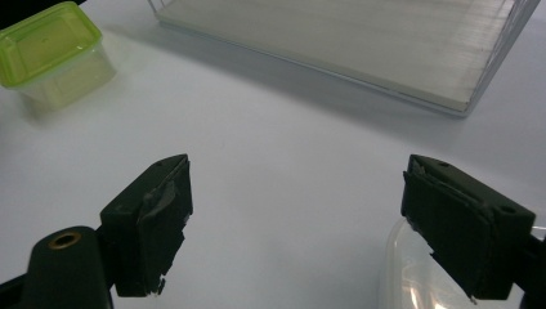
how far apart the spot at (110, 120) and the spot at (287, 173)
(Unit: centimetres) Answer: 20.4cm
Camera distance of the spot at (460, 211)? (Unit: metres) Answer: 0.070m
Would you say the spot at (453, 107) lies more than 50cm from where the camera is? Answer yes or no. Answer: no
